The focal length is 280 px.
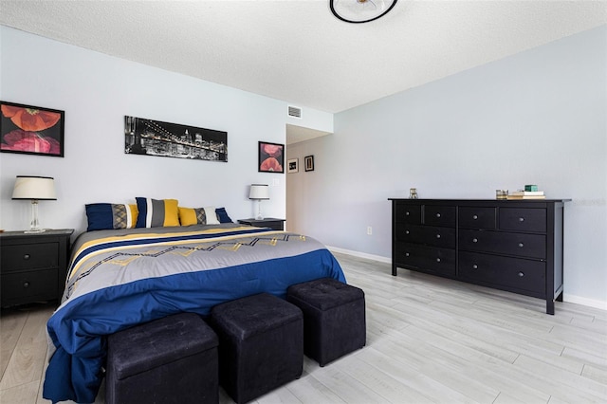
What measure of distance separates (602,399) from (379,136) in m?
3.65

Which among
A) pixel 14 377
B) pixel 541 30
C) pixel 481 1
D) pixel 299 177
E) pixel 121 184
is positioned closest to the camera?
pixel 14 377

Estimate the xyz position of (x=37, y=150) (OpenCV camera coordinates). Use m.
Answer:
(-2.56, -0.50, 2.72)

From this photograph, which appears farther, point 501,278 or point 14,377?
point 501,278

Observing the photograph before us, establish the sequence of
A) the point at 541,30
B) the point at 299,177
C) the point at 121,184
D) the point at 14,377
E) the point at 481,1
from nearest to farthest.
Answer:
the point at 14,377, the point at 481,1, the point at 541,30, the point at 121,184, the point at 299,177

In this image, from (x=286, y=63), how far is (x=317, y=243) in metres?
2.15

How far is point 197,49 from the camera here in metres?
2.96

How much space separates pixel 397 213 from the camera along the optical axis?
3596mm

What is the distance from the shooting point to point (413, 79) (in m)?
3.66

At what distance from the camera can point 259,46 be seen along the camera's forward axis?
2891 millimetres

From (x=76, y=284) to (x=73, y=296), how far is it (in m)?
0.17

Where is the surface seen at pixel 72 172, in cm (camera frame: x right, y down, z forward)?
(-238, -31, 291)

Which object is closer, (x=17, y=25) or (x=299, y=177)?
(x=17, y=25)

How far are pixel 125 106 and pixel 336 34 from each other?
8.02ft

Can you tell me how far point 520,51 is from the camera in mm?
2980

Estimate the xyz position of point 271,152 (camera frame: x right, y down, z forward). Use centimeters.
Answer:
(-50, -78, 443)

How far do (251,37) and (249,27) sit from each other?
16 cm

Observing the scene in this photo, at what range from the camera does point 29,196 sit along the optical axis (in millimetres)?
2424

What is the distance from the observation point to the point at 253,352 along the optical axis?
1.39 metres

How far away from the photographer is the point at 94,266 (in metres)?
1.51

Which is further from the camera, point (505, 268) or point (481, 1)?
point (505, 268)

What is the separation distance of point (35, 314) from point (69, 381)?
1.72 m

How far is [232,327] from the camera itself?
1404 mm
